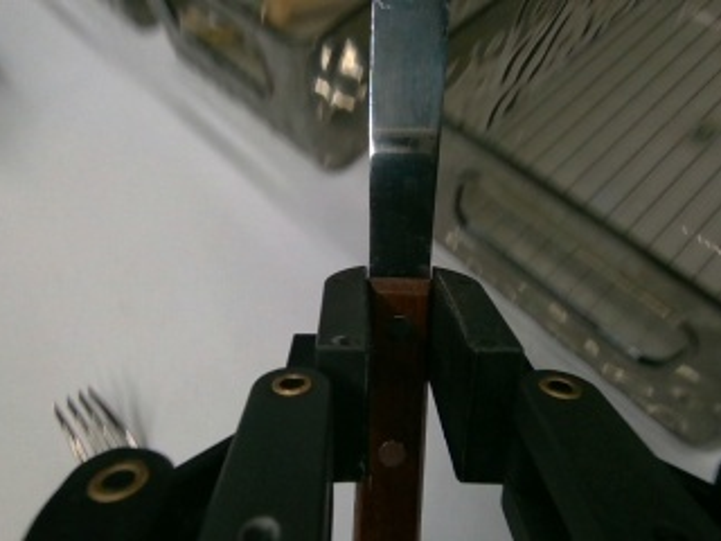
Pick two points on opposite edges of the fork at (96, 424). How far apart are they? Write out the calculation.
True span ≈ 2.1 cm
Endpoints: (68, 438), (115, 416)
Span in pixels = √((115 - 68)² + (438 - 416)²) = 52 px
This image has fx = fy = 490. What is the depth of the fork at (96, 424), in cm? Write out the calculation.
Distance = focal length · true span / span in pixels = 490 · 2.1 / 52 = 19.8 cm
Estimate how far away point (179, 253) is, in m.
0.23
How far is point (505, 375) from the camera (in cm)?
7.1
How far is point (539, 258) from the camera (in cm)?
17.5
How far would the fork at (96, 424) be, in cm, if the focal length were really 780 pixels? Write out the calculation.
Distance = focal length · true span / span in pixels = 780 · 2.1 / 52 = 31.5 cm
